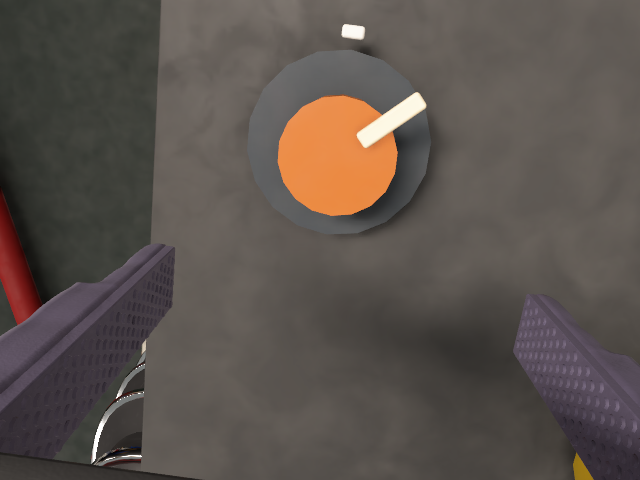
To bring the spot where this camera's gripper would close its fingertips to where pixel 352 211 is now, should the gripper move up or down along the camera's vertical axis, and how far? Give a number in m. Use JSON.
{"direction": "up", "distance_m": 0.038}

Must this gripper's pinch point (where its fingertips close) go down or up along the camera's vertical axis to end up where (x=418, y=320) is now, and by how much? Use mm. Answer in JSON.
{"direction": "down", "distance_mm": 39}

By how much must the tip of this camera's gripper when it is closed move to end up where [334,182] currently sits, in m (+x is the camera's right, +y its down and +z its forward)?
(-0.002, -0.054, 0.103)

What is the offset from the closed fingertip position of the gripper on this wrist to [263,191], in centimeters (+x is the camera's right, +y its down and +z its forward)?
(-4.8, -5.5, 16.7)

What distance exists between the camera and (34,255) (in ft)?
4.55

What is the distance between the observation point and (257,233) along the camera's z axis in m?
0.41

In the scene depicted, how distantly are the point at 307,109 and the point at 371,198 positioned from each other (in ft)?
0.20

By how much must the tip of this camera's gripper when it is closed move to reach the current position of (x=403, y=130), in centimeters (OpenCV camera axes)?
(4.4, -9.3, 15.2)

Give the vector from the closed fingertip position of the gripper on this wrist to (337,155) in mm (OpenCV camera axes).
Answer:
(0, -69, 99)

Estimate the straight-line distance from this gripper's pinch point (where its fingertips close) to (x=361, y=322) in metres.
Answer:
0.22

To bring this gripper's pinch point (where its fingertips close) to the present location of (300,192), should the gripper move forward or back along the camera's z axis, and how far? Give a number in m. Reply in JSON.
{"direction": "forward", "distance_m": 0.106}

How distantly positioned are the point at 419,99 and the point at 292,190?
0.08 meters

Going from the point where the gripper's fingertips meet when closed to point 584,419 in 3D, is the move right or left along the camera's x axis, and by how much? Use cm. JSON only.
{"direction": "right", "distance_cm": 6.1}

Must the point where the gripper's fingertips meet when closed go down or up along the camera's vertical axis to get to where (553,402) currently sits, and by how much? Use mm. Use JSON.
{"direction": "down", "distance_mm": 27}

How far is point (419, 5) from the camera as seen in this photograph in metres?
0.36

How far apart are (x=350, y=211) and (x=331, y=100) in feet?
0.20

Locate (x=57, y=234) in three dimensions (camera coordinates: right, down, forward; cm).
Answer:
(-64.4, -1.4, 136.9)

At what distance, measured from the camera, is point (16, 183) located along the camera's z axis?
1339 millimetres

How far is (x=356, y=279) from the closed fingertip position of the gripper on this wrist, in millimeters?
211

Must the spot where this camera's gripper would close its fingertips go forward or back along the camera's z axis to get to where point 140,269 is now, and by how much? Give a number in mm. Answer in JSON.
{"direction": "back", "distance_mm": 30}
